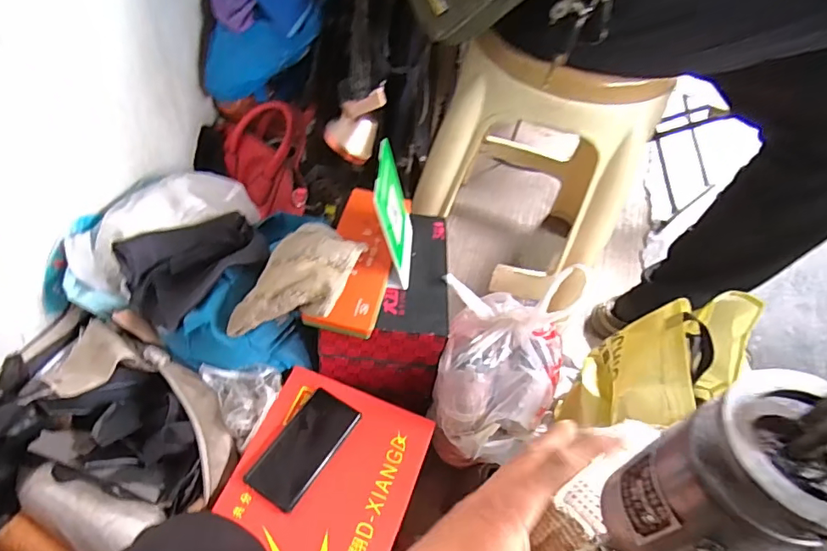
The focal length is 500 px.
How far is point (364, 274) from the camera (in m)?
0.669
